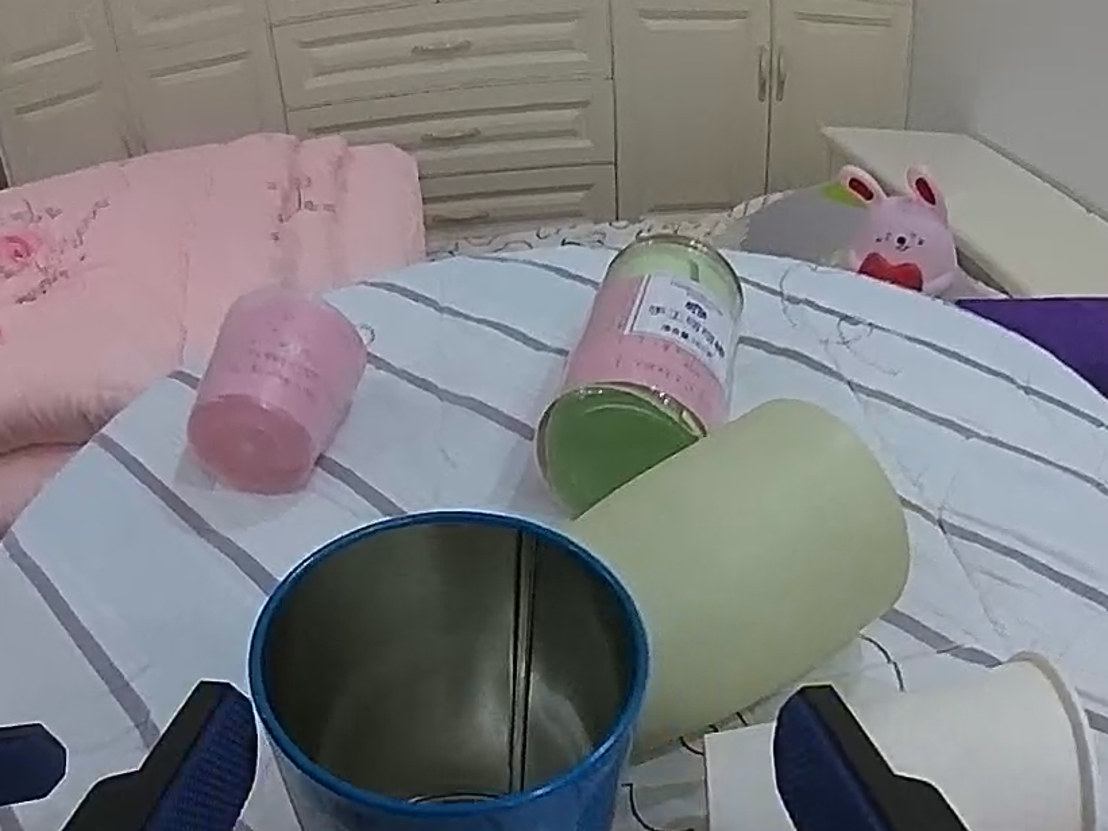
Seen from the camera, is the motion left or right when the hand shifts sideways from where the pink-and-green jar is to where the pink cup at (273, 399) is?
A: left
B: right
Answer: A
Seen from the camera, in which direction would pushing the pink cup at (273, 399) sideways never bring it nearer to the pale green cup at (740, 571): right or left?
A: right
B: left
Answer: B
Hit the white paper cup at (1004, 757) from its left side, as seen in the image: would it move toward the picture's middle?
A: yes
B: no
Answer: B
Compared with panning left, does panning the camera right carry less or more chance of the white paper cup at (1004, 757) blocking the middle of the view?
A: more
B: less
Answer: A
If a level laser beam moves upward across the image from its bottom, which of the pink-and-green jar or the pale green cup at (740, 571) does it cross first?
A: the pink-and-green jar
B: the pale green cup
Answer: B
